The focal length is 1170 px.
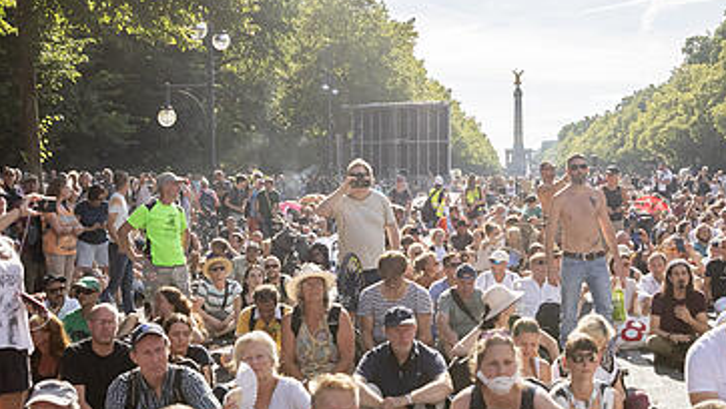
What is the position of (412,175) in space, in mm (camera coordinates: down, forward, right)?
(-1219, 49949, 2099)

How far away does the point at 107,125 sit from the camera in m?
47.6

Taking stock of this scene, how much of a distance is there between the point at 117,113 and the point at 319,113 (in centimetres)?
2405

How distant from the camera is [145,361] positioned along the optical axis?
23.7ft

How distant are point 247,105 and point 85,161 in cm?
1689

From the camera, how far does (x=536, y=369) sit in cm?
899

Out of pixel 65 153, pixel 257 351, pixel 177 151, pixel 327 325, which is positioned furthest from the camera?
pixel 177 151

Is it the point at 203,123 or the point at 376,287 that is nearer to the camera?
the point at 376,287

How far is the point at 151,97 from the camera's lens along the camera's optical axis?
186 ft

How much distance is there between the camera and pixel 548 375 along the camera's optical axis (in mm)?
9131

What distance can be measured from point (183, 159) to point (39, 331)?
165 ft

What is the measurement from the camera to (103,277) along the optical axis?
17665 millimetres

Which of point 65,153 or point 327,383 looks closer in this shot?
point 327,383

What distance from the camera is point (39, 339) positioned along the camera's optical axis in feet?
30.0

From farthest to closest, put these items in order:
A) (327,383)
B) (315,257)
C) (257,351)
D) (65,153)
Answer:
(65,153)
(315,257)
(257,351)
(327,383)

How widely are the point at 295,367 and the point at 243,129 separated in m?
55.6

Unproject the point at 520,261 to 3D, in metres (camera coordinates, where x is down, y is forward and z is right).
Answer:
(0.94, 19.23, 2.59)

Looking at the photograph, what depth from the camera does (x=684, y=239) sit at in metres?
19.9

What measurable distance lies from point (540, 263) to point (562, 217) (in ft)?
4.93

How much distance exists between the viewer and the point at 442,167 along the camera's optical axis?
47883mm

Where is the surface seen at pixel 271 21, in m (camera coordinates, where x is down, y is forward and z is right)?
(-5.28, 35.21, -2.57)

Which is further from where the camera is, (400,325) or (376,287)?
(376,287)

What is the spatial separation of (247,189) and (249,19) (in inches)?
299
